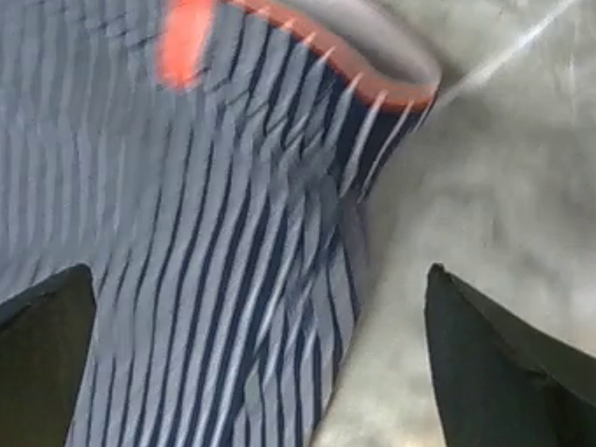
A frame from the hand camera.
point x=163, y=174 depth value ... 20.7 cm
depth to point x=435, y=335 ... 14.3 cm
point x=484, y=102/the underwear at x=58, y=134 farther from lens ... the underwear at x=58, y=134
